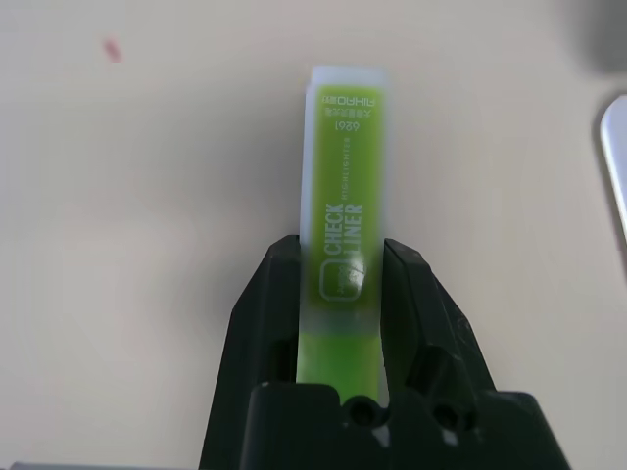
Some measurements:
How much distance lies between pixel (604,100) and pixel (180,37), point to point (centimeters)?
Answer:
15.5 cm
Find the depth of pixel (604,100). Answer in centimeters.
Answer:
13.8 cm
Find the distance between pixel (409,419) and the camera. Answer in centimeters.
Answer:
6.1 cm
What's the range from the camera to pixel (174,259) (centimeters)?
Answer:
13.7 cm
If I'm looking through this camera, how far away is pixel (15,337) (centimeters)?
Answer:
13.4 cm
Depth order question: does pixel (180,37) come after pixel (401,411) going away from the camera? Yes or no?
Answer:
Yes
From where this photo was taken, how far away is pixel (450,424) (centimeters)?
Answer:
6.5 cm
